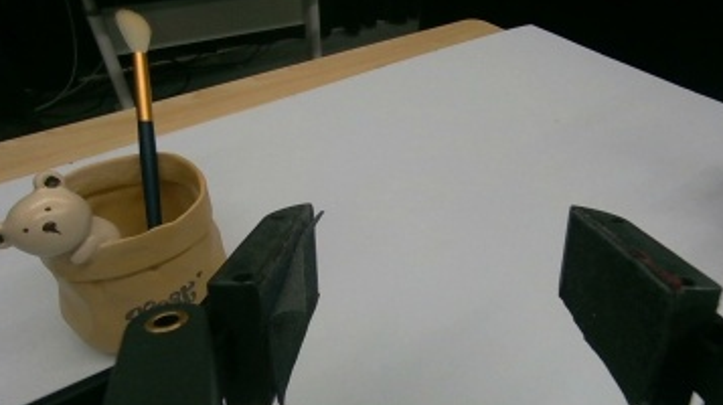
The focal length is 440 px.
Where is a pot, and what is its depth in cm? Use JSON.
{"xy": [138, 264], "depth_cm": 19.5}
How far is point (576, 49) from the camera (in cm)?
58.4
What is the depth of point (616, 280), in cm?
8.1
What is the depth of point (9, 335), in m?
0.232
